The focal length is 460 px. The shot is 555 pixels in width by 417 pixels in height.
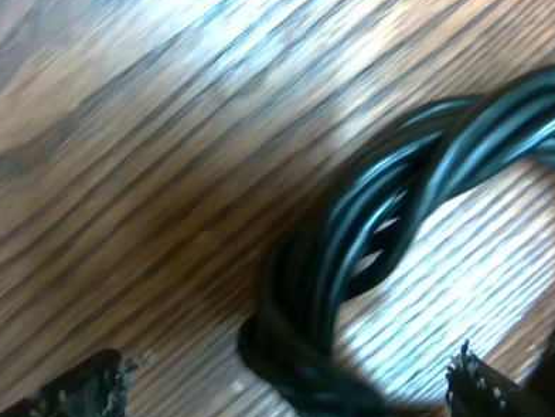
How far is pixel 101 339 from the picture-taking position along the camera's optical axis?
108 mm

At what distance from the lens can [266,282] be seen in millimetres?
96

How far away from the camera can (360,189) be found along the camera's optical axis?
9.3 cm

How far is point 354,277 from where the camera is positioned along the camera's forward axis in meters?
0.103

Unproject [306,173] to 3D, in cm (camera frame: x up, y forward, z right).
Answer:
(0.8, 10.7, 0.7)

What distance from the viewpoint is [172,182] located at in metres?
0.104

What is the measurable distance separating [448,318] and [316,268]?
0.047 meters

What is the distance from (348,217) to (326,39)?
4.0 cm

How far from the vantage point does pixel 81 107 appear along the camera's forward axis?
0.099 meters

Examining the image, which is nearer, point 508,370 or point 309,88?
point 309,88

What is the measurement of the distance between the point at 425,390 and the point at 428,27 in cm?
9.2

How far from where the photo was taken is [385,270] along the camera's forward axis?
9.5cm

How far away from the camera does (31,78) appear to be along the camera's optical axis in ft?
0.317

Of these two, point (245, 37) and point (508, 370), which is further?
point (508, 370)

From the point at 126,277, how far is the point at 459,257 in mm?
81

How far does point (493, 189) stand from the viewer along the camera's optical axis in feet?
0.371

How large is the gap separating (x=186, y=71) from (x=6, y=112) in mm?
38

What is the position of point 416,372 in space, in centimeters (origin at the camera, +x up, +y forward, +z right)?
(-4.3, 12.0, 3.7)

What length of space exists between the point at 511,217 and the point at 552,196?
12 millimetres

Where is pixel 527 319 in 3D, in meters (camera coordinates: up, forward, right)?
(-0.030, 0.121, 0.068)
